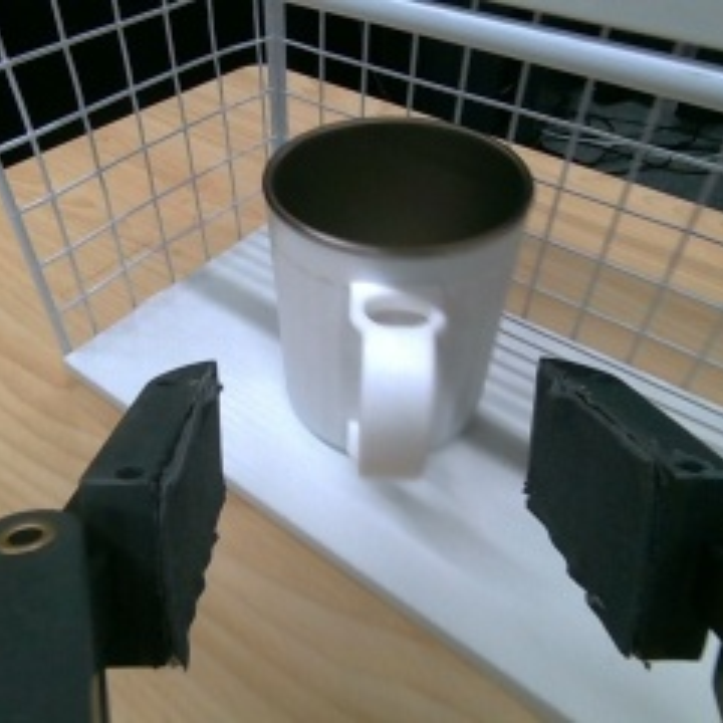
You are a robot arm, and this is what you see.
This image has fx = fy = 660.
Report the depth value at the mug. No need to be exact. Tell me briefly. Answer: 26 centimetres or so.
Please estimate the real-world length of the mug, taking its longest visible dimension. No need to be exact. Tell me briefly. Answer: I'd guess 13 centimetres.
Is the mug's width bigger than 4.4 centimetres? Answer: yes
